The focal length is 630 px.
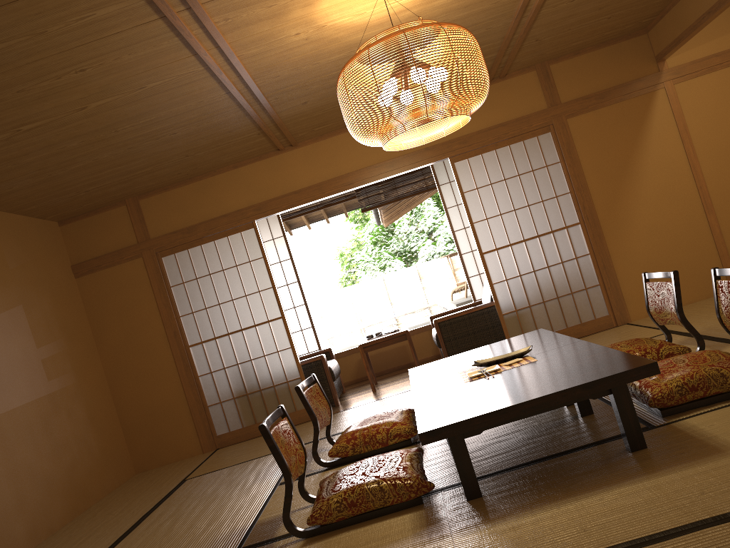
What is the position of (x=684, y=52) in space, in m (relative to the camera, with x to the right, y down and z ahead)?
(2.89, -2.12, 5.72)

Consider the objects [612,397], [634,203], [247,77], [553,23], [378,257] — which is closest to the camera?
[612,397]

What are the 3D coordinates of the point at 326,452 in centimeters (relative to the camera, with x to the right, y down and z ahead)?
(-26, 115, 437)

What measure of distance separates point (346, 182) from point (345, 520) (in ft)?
12.0

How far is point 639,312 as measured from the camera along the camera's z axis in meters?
5.74

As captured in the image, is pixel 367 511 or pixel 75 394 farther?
pixel 75 394

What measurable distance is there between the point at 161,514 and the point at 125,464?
1.95m

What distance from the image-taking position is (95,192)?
17.8 feet

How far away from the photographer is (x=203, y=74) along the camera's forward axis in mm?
3765

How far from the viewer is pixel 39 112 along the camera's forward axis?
358 cm

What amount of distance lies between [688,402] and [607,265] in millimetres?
2998

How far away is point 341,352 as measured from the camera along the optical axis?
24.8 ft

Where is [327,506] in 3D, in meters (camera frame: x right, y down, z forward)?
(-0.16, 0.97, 2.78)

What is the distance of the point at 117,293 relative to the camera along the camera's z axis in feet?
19.6

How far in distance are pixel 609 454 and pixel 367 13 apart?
2680mm

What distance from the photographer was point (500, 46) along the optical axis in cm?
494

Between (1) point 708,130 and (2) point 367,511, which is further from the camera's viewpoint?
(1) point 708,130

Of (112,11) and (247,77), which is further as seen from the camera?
(247,77)

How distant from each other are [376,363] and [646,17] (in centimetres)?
448

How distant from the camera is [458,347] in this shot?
20.2ft

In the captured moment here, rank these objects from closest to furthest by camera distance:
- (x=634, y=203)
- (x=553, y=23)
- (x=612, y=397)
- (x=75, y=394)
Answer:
(x=612, y=397) < (x=553, y=23) < (x=75, y=394) < (x=634, y=203)

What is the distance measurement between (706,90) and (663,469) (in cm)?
459

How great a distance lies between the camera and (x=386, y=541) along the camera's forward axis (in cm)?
251
